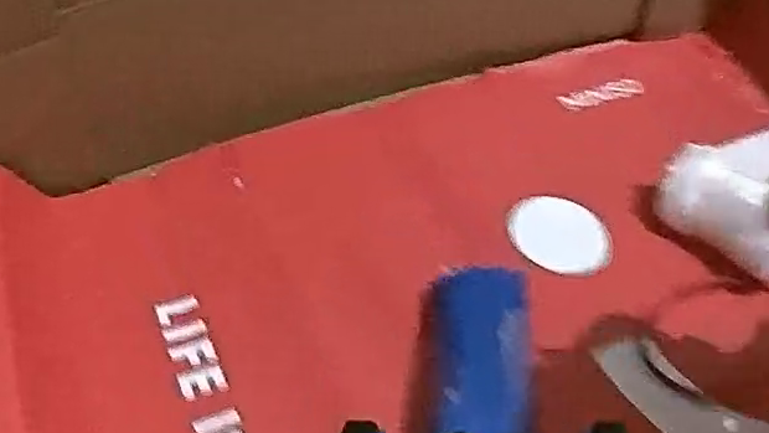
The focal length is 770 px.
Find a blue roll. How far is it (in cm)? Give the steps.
Location: (481, 335)
Endpoints: (436, 369), (531, 366)
Span in the image = sqrt((531 - 436)^2 + (369 - 366)^2) = 95 px
Actual span: about 2.4 cm
Depth = focal length * actual span / span in the image = 770 * 2.4 / 95 = 19.5 cm
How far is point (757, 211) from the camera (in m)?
0.23
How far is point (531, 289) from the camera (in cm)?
22.7
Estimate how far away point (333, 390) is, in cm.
19.9
